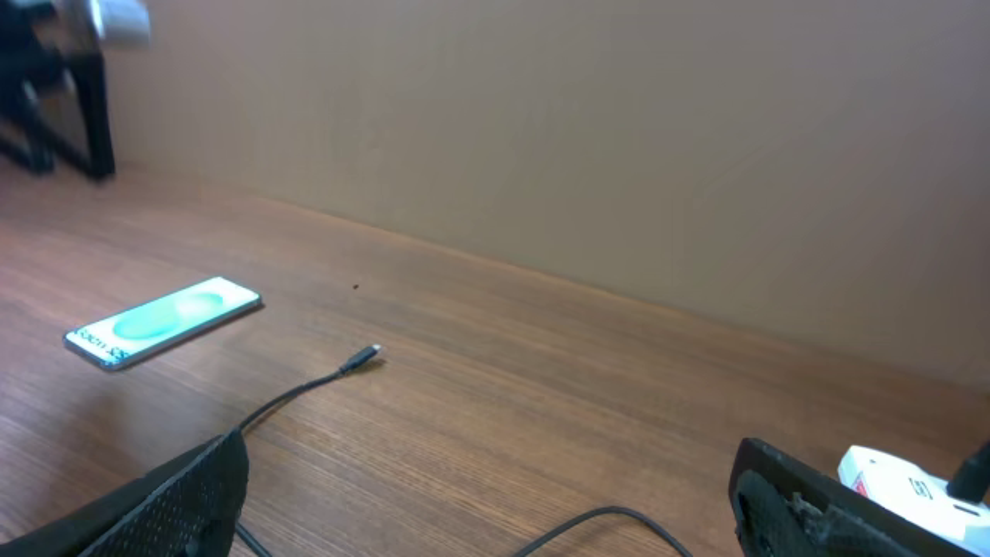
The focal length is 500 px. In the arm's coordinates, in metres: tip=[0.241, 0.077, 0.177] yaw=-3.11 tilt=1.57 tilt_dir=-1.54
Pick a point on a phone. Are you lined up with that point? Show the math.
Phone: pixel (132, 334)
Going straight down, the gripper lands: below the picture
Gap right in the picture ~ -0.278 m
Gap up in the picture ~ 0.284 m
Picture right, in the arm's axes = (cos(yaw), sin(yaw)) = (cos(-3.11), sin(-3.11)) = (-1.000, -0.032)
Picture up, in the arm's axes = (-sin(yaw), cos(yaw)) = (0.032, -1.000)
Move = gap right * picture right + gap up * picture up = -0.278 * (-1.000, -0.032) + 0.284 * (0.032, -1.000) = (0.287, -0.275) m
New position = tip + move = (0.241, 0.077) + (0.287, -0.275) = (0.528, -0.198) m
Length of the move = sqrt(0.287**2 + (-0.275)**2) = 0.397 m
Lined up (within 0.02 m)? 0.397 >= 0.02, so no
